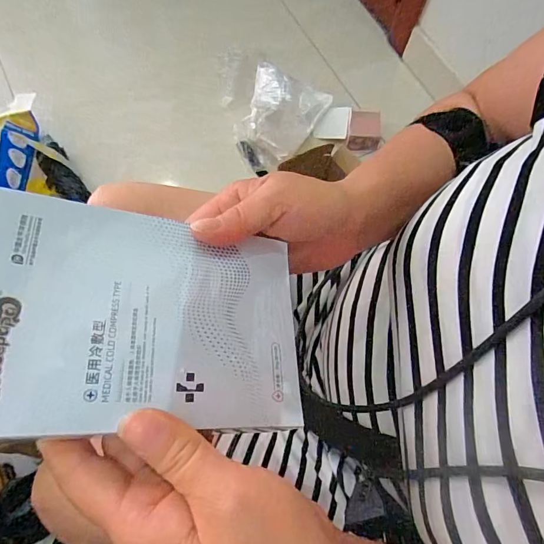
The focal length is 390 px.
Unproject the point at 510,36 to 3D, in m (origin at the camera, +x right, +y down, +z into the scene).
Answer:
(0.528, -0.522, 0.871)

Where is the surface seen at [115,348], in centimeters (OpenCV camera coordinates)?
(-7.4, 3.6, 18.5)

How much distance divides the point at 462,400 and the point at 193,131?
0.940 metres

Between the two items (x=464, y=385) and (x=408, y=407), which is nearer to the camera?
(x=464, y=385)

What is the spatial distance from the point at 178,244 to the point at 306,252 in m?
0.093

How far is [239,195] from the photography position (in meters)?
0.251

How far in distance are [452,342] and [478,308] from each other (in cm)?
2.5

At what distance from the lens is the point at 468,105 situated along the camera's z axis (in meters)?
0.330

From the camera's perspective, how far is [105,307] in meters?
0.192

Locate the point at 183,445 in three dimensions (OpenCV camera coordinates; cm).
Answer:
(-3.8, 7.5, 16.9)

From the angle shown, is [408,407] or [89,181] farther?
[89,181]

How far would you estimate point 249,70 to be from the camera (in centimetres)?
108.0

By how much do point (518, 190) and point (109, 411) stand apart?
9.14 inches

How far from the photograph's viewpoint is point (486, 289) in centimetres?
20.8

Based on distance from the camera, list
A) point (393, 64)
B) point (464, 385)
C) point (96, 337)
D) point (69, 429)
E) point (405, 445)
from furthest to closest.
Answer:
point (393, 64), point (405, 445), point (464, 385), point (96, 337), point (69, 429)

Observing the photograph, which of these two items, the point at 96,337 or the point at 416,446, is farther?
the point at 416,446

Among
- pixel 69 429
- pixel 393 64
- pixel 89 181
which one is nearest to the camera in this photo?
pixel 69 429

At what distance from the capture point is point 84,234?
8.07 inches

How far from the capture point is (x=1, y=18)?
1101 mm

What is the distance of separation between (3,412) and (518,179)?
269 mm

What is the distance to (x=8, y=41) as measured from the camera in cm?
115.5

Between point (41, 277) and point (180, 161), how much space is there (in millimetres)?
856

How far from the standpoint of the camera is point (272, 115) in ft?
3.008
